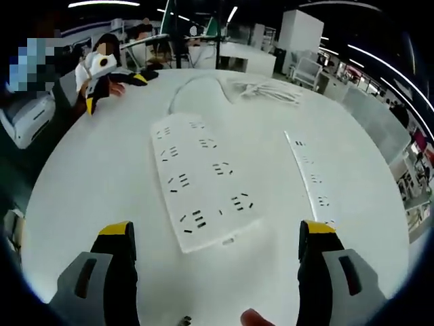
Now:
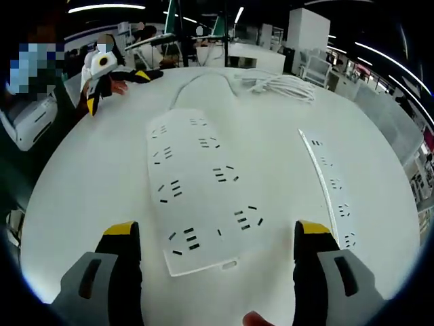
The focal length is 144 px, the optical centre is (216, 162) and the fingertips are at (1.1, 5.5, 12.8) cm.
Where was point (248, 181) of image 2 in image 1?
[241, 175]
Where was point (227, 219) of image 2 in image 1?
[225, 203]
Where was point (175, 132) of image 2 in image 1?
[178, 134]
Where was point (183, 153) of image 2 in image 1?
[187, 152]
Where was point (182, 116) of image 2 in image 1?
[182, 120]
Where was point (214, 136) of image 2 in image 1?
[212, 137]
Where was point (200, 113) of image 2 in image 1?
[198, 117]
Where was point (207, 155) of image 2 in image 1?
[207, 154]
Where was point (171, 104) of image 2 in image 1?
[169, 107]
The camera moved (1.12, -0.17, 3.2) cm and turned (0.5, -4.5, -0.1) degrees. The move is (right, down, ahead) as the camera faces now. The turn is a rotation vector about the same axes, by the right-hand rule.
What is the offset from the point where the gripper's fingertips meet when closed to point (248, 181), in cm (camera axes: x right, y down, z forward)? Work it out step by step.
Match in image 1: (241, 175)
Lens distortion: small
Corrected for the turn = (241, 175) rotated by (-0.5, 4.5, 0.1) degrees = (253, 177)
Parallax in x = 253 - 248 = 5 px, too small to triangulate
Depth by eye ≈ 15.7 cm
Right of the camera = (x - centre x) * depth / focal length = (248 - 216) * 15.7 / 144 = 3.5 cm
Down from the camera = (y - centre y) * depth / focal length = (181 - 162) * 15.7 / 144 = 2.1 cm
From the fingertips = (right, down, depth) - fingertips = (3.5, 2.1, 15.7) - (1.1, 5.5, 12.8) = (2.4, -3.4, 2.9) cm
Between the fingers? no
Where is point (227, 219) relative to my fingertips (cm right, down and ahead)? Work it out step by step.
Match in image 1: (225, 203)
Lens distortion: too large to triangulate
Depth by eye ≈ 9.8 cm
Right of the camera ≈ 0.7 cm
Down from the camera ≈ 4.2 cm
From the fingertips = (right, down, depth) - fingertips = (0.7, 4.2, 9.8) - (1.1, 5.5, 12.8) = (-0.4, -1.3, -3.0) cm
Between the fingers? maybe
